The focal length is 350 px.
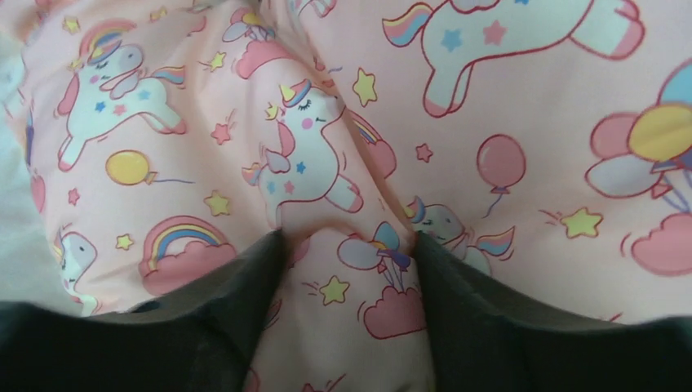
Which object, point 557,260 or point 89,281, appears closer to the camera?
point 557,260

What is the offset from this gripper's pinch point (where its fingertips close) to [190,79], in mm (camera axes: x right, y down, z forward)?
(-70, -71, 6)

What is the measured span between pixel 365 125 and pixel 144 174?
8.8cm

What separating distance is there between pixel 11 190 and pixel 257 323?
0.183 metres

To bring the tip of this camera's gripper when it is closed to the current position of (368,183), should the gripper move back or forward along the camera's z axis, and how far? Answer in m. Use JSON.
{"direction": "back", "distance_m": 0.025}

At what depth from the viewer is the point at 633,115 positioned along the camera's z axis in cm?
10.3

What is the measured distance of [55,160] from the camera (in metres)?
0.151

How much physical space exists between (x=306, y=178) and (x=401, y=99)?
4.4cm

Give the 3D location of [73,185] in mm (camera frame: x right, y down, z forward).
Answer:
(-113, -6, 142)

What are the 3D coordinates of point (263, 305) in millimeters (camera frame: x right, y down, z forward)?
(-31, 38, 124)

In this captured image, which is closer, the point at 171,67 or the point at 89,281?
the point at 89,281

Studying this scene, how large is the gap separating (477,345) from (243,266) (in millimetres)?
67

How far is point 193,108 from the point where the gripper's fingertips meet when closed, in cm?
8.8

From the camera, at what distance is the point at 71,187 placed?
14.2 centimetres

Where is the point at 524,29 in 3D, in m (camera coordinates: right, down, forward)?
(0.054, -0.053, 0.109)

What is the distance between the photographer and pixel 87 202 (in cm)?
13.7

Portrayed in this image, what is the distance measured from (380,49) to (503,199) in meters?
0.068

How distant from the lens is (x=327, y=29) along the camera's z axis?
136mm

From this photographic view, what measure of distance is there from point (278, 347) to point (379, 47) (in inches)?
4.29

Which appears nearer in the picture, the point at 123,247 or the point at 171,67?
the point at 123,247

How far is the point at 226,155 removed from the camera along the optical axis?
147mm

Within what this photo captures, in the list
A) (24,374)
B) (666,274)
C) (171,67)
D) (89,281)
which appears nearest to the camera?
(24,374)

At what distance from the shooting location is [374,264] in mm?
120

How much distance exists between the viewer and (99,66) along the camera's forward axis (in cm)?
16.1

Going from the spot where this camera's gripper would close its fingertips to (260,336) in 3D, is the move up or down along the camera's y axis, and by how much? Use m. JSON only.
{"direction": "down", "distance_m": 0.028}

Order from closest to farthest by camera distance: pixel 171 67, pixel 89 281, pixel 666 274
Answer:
pixel 666 274 → pixel 89 281 → pixel 171 67

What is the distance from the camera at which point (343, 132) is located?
0.127 metres
